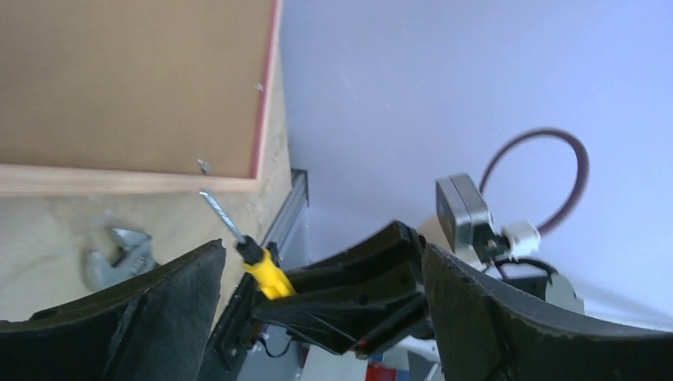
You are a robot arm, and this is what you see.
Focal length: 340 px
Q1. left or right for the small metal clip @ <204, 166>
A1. Left

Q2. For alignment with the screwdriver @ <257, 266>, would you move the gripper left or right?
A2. Left

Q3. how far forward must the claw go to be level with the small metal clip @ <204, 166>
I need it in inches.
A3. 7in

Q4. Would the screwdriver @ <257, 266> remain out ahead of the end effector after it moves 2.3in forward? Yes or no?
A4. No

